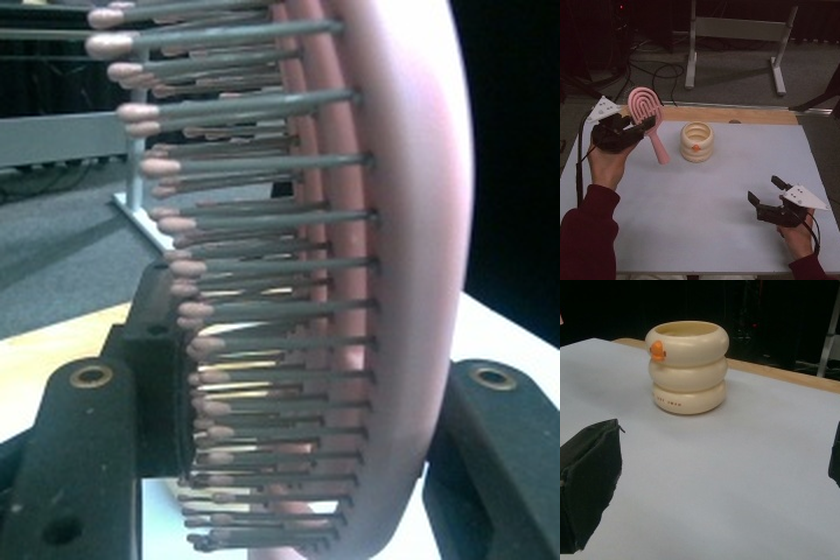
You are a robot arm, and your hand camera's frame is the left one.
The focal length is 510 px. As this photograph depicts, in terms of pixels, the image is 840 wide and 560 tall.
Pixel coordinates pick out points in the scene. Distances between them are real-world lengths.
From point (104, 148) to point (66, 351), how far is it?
1.412m

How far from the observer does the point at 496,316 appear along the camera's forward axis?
2.021 feet

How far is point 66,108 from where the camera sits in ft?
5.772

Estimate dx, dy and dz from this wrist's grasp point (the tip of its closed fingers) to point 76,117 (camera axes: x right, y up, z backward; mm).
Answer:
(-656, 535, -1455)

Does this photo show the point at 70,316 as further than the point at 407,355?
Yes

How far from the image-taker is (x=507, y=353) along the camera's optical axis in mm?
560

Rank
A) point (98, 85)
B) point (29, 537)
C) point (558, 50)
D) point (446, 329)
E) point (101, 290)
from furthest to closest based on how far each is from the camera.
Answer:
point (98, 85) → point (101, 290) → point (558, 50) → point (446, 329) → point (29, 537)

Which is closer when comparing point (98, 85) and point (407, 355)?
point (407, 355)

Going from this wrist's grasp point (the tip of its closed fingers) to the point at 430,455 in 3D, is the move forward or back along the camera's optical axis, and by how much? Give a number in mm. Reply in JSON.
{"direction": "back", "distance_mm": 36}

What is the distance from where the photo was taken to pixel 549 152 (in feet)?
3.574

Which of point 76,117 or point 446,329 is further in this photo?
point 76,117

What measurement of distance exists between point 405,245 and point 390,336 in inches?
0.47

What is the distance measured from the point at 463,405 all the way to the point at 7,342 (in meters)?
0.468

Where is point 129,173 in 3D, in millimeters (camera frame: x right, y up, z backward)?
(-553, 390, -1805)

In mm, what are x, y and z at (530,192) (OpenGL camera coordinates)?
(521, 184, -1137)

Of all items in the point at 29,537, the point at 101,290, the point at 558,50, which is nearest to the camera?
the point at 29,537

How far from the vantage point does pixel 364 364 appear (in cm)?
6.9

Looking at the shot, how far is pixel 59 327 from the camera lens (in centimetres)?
47.4

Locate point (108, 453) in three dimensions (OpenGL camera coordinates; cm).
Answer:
(-2.0, -2.0, -5.7)

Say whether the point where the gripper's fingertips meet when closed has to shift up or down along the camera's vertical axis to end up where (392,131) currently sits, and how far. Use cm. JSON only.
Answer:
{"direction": "up", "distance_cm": 2.4}

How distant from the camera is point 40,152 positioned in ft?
5.111

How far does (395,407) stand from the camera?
70mm

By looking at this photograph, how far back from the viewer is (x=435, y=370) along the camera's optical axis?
67 mm

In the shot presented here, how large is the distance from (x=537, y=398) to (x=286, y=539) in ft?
0.149

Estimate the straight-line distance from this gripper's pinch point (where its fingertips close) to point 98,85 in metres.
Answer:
1.930

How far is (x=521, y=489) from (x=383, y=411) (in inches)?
0.72
